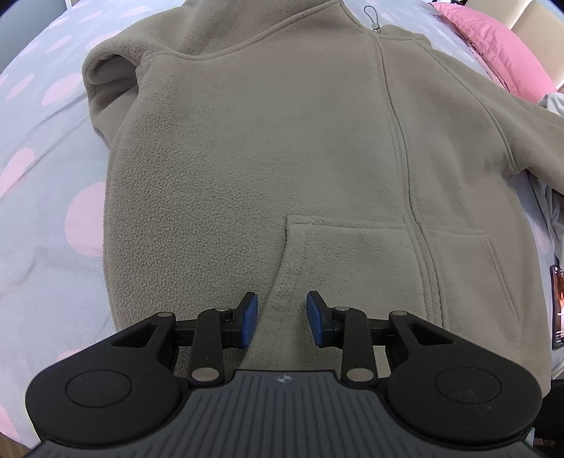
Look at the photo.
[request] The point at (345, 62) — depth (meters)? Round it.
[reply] 0.25m.
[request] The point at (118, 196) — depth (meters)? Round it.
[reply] 0.14m.
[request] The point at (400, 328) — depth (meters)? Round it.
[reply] 0.08m.
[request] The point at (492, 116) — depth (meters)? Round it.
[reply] 0.26m.
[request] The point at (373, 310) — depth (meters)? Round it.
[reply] 0.18m.
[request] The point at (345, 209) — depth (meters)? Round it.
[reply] 0.20m.
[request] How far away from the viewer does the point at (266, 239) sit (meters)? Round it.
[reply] 0.18m.
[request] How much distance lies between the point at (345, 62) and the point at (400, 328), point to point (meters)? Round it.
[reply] 0.29m.
